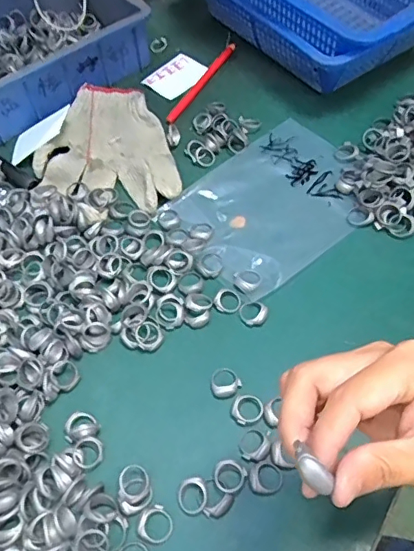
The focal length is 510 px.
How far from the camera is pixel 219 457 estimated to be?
370 millimetres

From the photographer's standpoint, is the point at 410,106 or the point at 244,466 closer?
the point at 244,466

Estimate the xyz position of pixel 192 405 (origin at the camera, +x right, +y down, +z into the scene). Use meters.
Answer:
(-0.011, 0.099, 0.395)

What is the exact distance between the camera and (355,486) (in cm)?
20.3

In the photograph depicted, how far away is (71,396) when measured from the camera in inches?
15.96

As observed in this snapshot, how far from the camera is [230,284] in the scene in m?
0.45

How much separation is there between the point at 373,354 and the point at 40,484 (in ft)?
0.80

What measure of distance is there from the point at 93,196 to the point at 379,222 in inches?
10.87

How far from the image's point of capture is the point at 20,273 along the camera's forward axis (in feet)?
1.55

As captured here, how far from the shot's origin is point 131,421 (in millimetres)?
394

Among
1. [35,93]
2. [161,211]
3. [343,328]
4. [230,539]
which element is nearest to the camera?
[230,539]

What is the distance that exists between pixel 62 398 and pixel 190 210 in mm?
210

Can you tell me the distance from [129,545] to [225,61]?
0.54m

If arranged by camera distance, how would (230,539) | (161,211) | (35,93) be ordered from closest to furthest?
1. (230,539)
2. (161,211)
3. (35,93)

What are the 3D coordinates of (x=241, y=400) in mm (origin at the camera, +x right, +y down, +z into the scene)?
(26, 94, 389)

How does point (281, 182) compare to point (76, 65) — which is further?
point (76, 65)

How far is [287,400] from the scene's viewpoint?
22.8 centimetres

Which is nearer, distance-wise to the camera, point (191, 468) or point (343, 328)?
point (191, 468)

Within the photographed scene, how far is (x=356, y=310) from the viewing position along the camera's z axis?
1.417 ft

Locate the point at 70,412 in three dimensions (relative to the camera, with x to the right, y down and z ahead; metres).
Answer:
(-0.104, 0.104, 0.398)

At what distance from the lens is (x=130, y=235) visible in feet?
1.59

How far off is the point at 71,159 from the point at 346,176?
0.28 metres

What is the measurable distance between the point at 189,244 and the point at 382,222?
181mm
